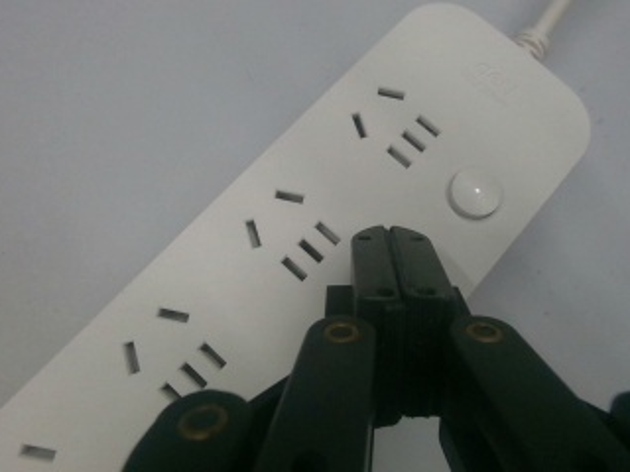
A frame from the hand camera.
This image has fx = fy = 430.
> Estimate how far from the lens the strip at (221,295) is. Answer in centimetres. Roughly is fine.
Maybe 11 cm.
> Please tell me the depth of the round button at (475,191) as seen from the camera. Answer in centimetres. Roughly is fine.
About 11 cm.
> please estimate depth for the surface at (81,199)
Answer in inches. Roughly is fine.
Looks like 6 in.
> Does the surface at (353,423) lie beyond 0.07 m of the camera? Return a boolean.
False
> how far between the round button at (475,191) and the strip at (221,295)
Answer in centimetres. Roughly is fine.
Roughly 7 cm in a straight line.
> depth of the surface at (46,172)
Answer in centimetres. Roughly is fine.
I'd say 15 cm.
